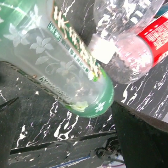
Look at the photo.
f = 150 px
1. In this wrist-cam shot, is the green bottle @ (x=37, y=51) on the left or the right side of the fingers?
Left
